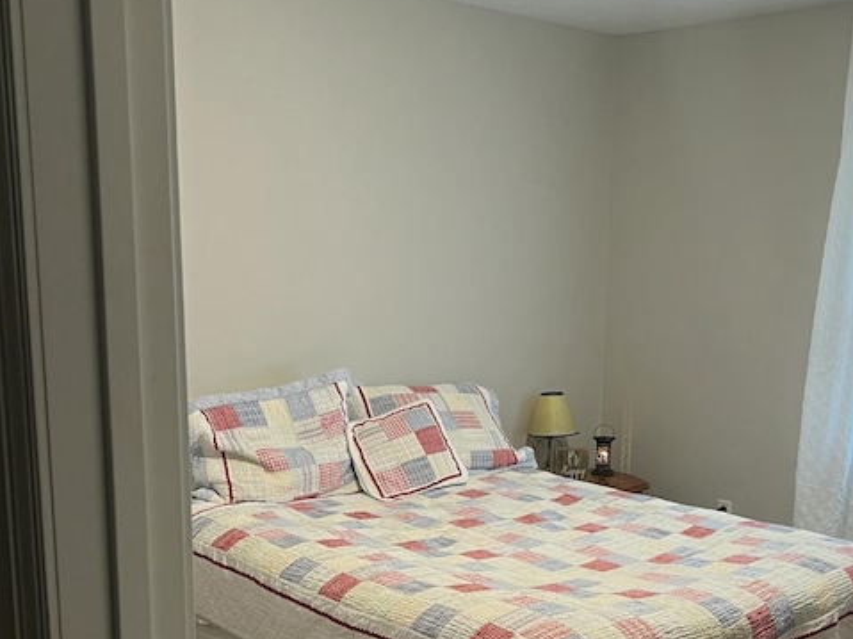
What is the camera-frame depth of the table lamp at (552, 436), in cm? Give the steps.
Opposite edges: (559, 391), (545, 470)
True span across the view: about 36.0 cm
Span in the image = sqrt((559 - 545)^2 + (470 - 391)^2) = 80 px
Focal length: about 1100 px
Depth = focal length * true span / span in the image = 1100 * 36.0 / 80 = 495.0 cm
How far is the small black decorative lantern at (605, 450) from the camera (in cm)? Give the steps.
Opposite edges: (604, 424), (604, 477)
True span across the view: about 23.9 cm
Span in the image = 477 - 424 = 53 px
Depth = focal length * true span / span in the image = 1100 * 23.9 / 53 = 496.0 cm
